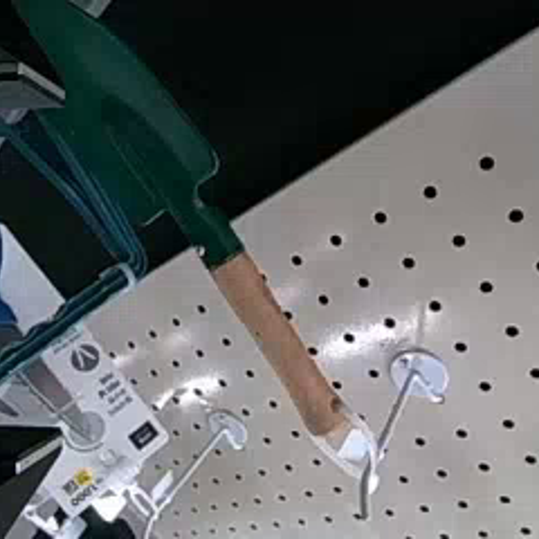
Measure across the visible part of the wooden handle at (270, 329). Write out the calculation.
Real size ~ 8.4 cm
Opposite edges: (229, 263), (334, 431)
Size in pixels = sqrt((334 - 229)**2 + (431 - 263)**2) = 198 px
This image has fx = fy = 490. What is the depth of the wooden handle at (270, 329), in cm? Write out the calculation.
Depth = focal length * real size / size in pixels = 490 * 8.4 / 198 = 20.8 cm
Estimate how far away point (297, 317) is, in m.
0.306
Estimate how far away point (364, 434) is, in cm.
20.9
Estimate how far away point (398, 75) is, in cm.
23.8
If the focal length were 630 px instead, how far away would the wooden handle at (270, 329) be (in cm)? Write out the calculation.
Depth = focal length * real size / size in pixels = 630 * 8.4 / 198 = 26.7 cm
